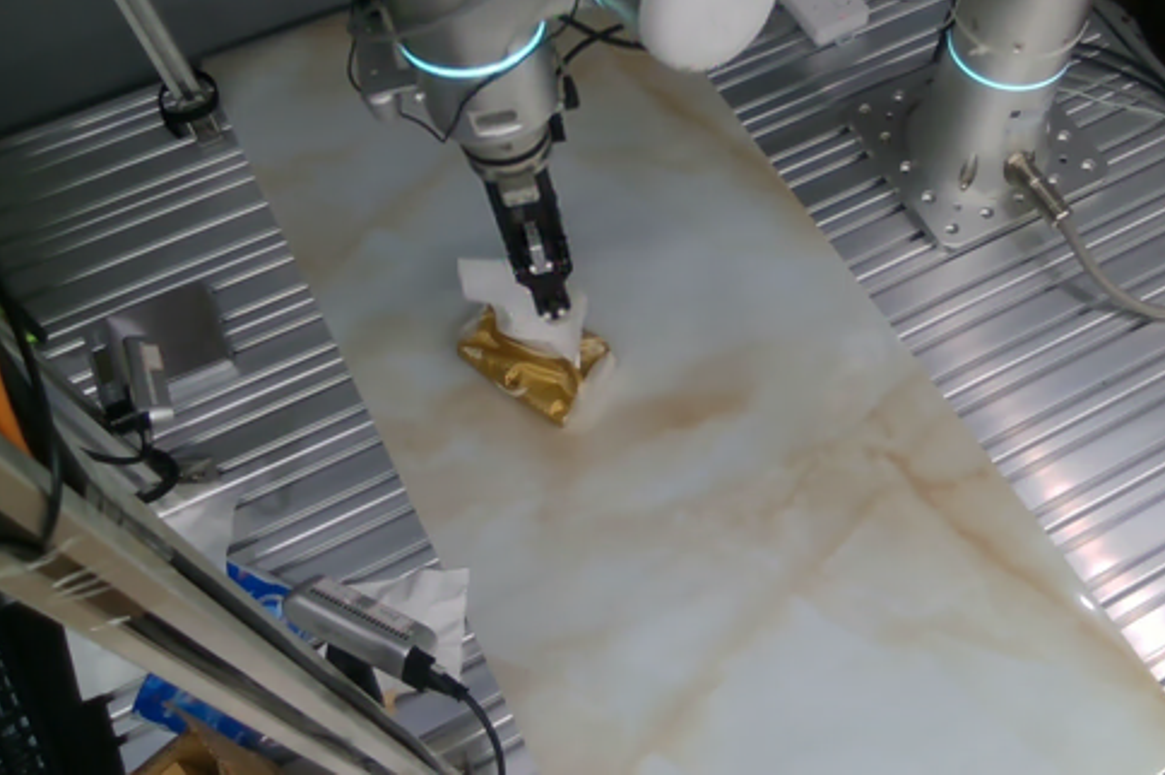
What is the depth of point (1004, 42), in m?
1.036
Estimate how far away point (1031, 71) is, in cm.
106.7
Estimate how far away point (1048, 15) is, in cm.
100.1
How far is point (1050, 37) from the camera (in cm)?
102.9
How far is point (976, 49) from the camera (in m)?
1.062
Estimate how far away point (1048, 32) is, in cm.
102.2
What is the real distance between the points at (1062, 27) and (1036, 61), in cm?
4.2
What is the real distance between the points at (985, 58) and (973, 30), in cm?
3.1
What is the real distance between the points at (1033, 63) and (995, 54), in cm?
3.9
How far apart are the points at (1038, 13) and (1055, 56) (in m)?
0.076
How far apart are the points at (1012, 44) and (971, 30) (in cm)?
4.2
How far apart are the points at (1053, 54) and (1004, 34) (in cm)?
6.0
